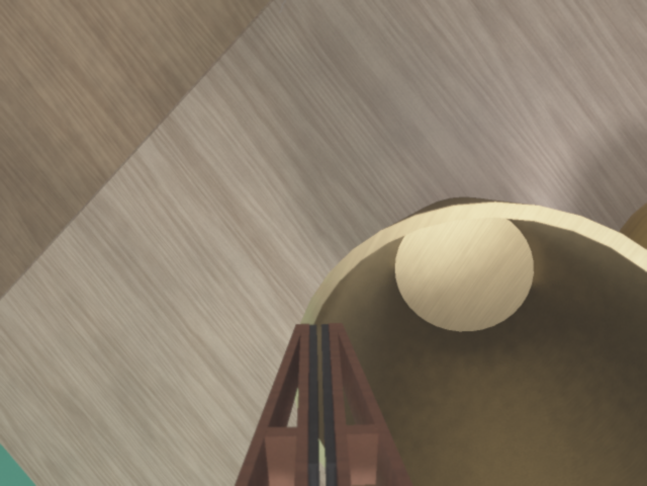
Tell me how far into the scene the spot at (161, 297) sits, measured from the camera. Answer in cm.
23.0 cm
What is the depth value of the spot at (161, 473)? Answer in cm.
26.3 cm
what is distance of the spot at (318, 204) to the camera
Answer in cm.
19.4 cm
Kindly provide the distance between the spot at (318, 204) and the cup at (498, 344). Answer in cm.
9.6 cm
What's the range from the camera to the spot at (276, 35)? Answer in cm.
18.1 cm
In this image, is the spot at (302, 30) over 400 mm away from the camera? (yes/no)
no
